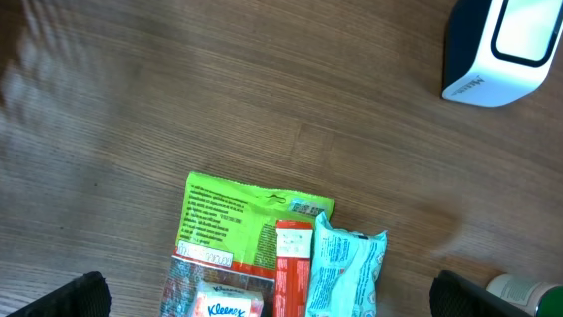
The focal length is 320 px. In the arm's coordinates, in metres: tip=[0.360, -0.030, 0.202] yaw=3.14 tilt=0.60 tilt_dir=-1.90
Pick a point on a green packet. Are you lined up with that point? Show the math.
Green packet: pixel (232, 209)
Where the gripper would land if lowered vertically: (223, 237)
Gap right in the image ≈ 0.008 m
Gap up in the image ≈ 0.024 m
Image right, in the arm's axes = (cos(yaw), sin(yaw)) = (cos(3.14), sin(3.14)) = (-1.000, 0.002)
Image up, in the arm's axes = (-sin(yaw), cos(yaw)) = (-0.002, -1.000)
Move = gap right × image right + gap up × image up = 0.008 × (-1.000, 0.002) + 0.024 × (-0.002, -1.000) = (-0.008, -0.024) m
Goal = tip + move = (0.360, -0.030) + (-0.008, -0.024) = (0.352, -0.054) m
Length of the move = √((-0.008)² + (-0.024)²) = 0.025 m
Lined up (within 0.02 m)? 0.025 ≥ 0.02, so no
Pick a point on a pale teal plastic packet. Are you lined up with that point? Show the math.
Pale teal plastic packet: pixel (347, 252)
Where the gripper would land if lowered vertically: (223, 237)
Gap right in the image ≈ 0.109 m
Gap up in the image ≈ -0.013 m
Image right, in the arm's axes = (cos(yaw), sin(yaw)) = (cos(3.14), sin(3.14)) = (-1.000, 0.002)
Image up, in the arm's axes = (-sin(yaw), cos(yaw)) = (-0.002, -1.000)
Move = gap right × image right + gap up × image up = 0.109 × (-1.000, 0.002) + (-0.013) × (-0.002, -1.000) = (-0.109, 0.013) m
Goal = tip + move = (0.360, -0.030) + (-0.109, 0.013) = (0.251, -0.017) m
Length of the move = √((-0.109)² + 0.013²) = 0.110 m
Lined up (within 0.02 m)? 0.110 ≥ 0.02, so no
